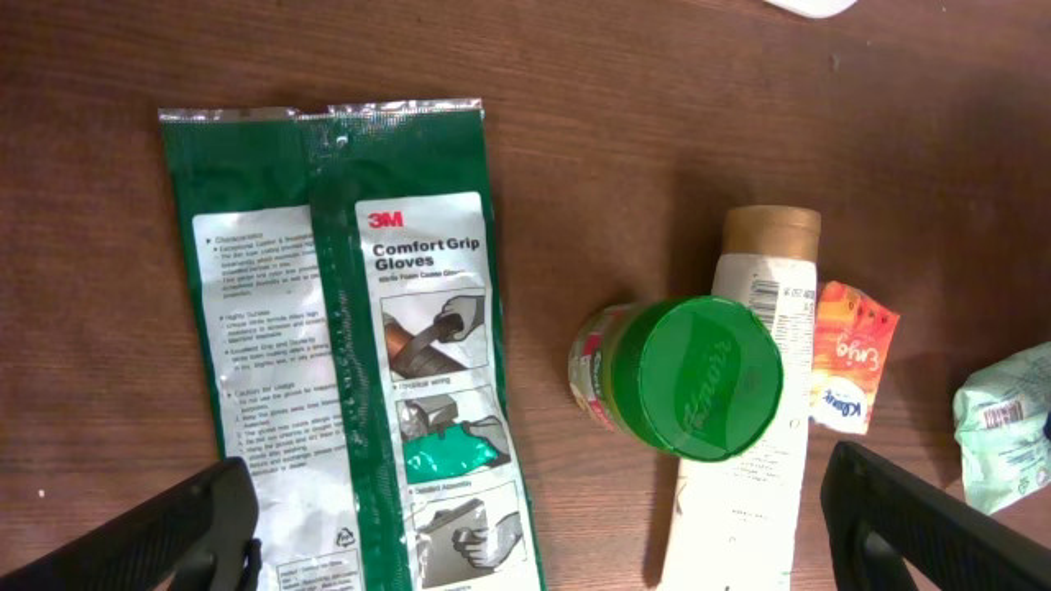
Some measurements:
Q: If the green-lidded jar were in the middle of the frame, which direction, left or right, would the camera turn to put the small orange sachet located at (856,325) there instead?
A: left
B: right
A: B
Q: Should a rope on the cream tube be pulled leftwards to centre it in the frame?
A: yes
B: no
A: A
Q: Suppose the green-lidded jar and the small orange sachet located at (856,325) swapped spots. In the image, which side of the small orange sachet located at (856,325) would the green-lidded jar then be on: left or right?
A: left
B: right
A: B
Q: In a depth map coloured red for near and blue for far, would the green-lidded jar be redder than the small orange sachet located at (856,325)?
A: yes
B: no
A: A
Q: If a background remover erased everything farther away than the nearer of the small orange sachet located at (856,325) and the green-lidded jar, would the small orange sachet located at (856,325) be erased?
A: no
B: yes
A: B
